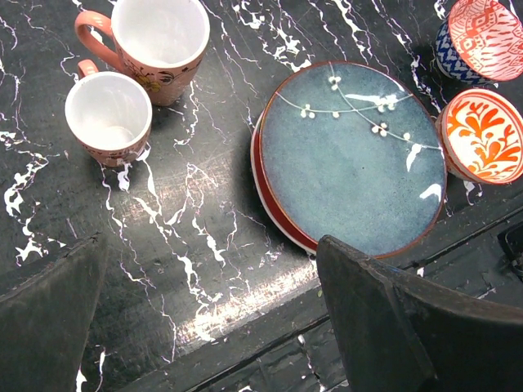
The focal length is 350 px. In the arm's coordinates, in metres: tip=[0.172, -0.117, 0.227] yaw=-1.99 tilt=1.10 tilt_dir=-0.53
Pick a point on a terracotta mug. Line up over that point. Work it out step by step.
Terracotta mug: at (108, 101)
Spot straight below the gripper: (168, 260)
Offset right in the picture ~ -0.062 m
Offset up in the picture ~ 0.133 m
Picture right, in the arm's axes = (cos(yaw), sin(yaw)) = (cos(-1.99), sin(-1.99)) = (-0.407, -0.913)
Picture up, in the arm's axes = (-sin(yaw), cos(yaw)) = (0.913, -0.407)
Move = offset right * picture right + offset up * picture up = -0.062 * (-0.407, -0.913) + 0.133 * (0.913, -0.407) = (0.147, 0.002) m
Goal = tip + move = (0.172, -0.117) + (0.147, 0.002) = (0.319, -0.115) m
Distance to move = sqrt(0.147**2 + 0.002**2) = 0.147 m
Lined up before the move (within 0.02 m)? 0.147 >= 0.02, so no
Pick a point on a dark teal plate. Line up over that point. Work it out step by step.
Dark teal plate: at (353, 155)
Spot straight below the gripper: (168, 260)
Offset right in the picture ~ 0.192 m
Offset up in the picture ~ 0.111 m
Picture right, in the arm's axes = (cos(yaw), sin(yaw)) = (cos(-1.99), sin(-1.99)) = (-0.407, -0.913)
Picture up, in the arm's axes = (-sin(yaw), cos(yaw)) = (0.913, -0.407)
Move = offset right * picture right + offset up * picture up = 0.192 * (-0.407, -0.913) + 0.111 * (0.913, -0.407) = (0.023, -0.220) m
Goal = tip + move = (0.172, -0.117) + (0.023, -0.220) = (0.195, -0.337) m
Distance to move = sqrt(0.023**2 + (-0.220)**2) = 0.221 m
Lined up before the move (within 0.02 m)? 0.221 >= 0.02, so no
